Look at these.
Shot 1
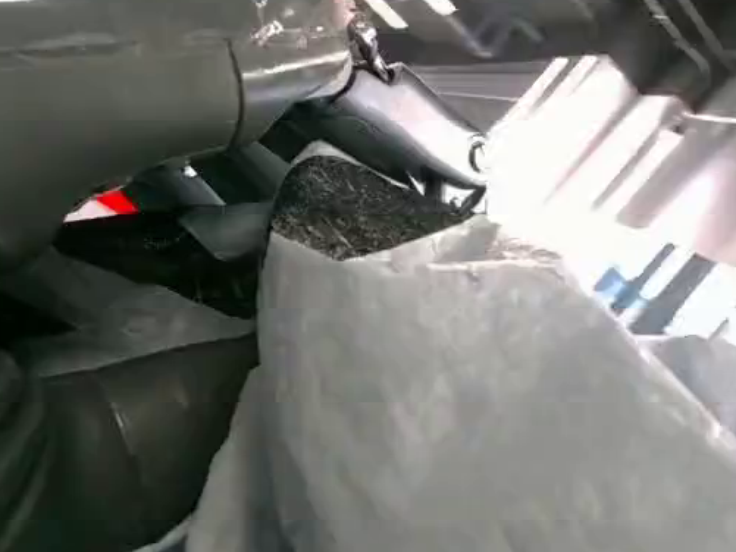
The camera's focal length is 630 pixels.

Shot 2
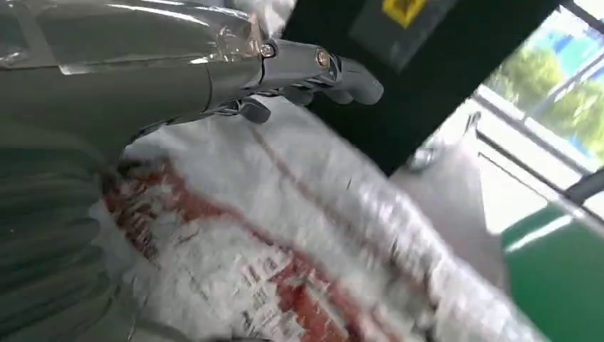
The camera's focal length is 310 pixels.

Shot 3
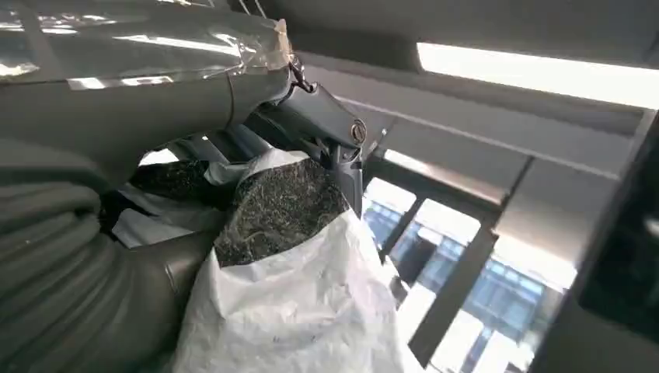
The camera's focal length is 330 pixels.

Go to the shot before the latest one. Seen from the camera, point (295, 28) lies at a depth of 0.2 metres.
